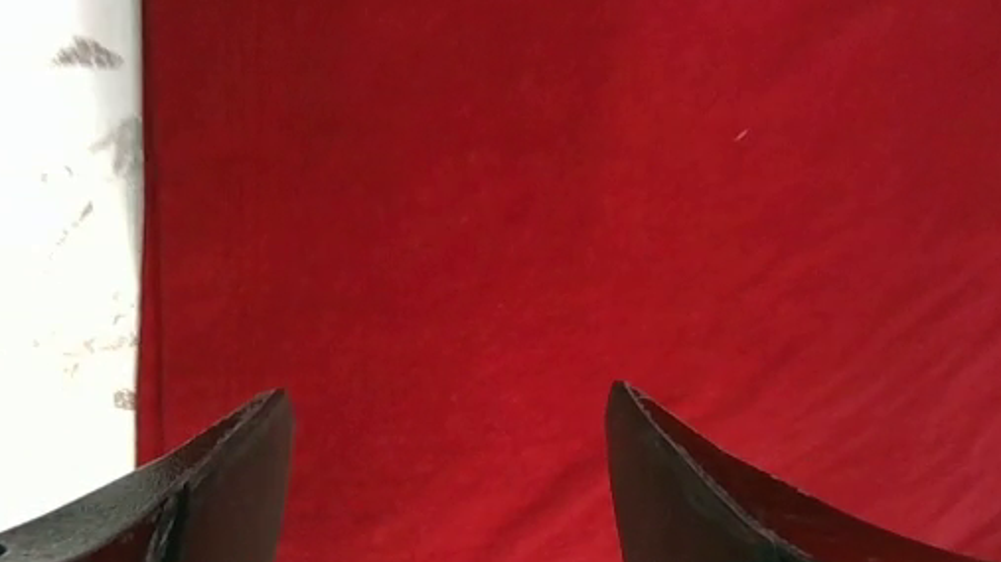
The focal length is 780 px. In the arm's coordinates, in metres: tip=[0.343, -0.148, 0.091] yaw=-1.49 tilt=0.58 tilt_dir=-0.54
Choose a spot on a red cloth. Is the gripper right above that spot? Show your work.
Red cloth: pixel (528, 121)
Spot straight below the gripper: (344, 269)
Error right in the image ≈ 0.053 m
Error up in the image ≈ 0.039 m
Image right, in the arm's axes = (cos(yaw), sin(yaw)) = (cos(-1.49), sin(-1.49)) = (0.081, -0.997)
Image up, in the arm's axes = (-sin(yaw), cos(yaw)) = (0.997, 0.081)
Move = error right · image right + error up · image up = 0.053 · (0.081, -0.997) + 0.039 · (0.997, 0.081) = (0.043, -0.050) m
Target = tip + move = (0.343, -0.148) + (0.043, -0.050) = (0.386, -0.198) m
Length of the move = √(0.043² + (-0.050)²) = 0.066 m
Lined up (within 0.02 m)? 0.066 ≥ 0.02, so no
